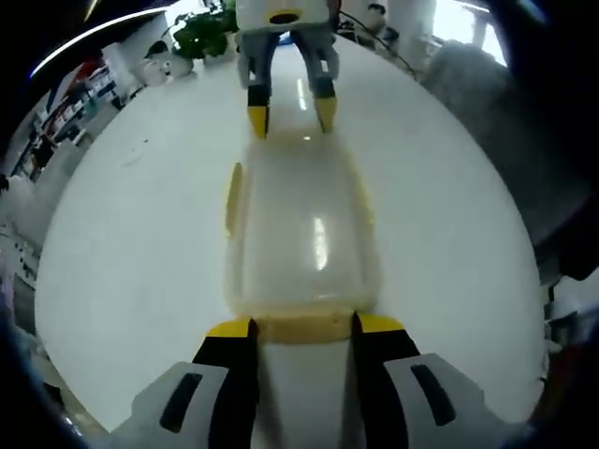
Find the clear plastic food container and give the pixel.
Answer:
(301, 238)

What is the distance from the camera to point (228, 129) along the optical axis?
25.1cm

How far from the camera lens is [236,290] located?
14.2cm

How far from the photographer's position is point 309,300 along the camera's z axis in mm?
128

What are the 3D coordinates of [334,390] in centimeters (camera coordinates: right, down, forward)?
(2.1, 11.8, 10.3)

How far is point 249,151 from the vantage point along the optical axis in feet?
0.712

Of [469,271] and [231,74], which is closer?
[469,271]

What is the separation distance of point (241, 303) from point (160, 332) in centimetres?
9.3

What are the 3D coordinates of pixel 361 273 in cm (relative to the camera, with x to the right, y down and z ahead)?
(4.3, 3.7, 14.4)

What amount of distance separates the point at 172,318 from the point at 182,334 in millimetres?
17

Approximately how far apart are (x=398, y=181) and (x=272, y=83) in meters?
0.327

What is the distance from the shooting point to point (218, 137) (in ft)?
0.802

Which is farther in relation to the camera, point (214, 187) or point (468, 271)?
point (214, 187)

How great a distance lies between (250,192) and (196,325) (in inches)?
5.18

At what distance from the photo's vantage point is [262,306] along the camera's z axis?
0.135 meters

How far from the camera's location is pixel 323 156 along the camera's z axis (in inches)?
8.06

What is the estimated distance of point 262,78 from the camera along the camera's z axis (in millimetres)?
154

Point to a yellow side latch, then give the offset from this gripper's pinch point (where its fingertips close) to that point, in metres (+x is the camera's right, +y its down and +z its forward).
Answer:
[230,198], offset (-0.070, -0.076, 0.059)

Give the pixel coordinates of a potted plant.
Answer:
(201, 26)

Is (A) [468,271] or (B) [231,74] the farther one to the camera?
(B) [231,74]
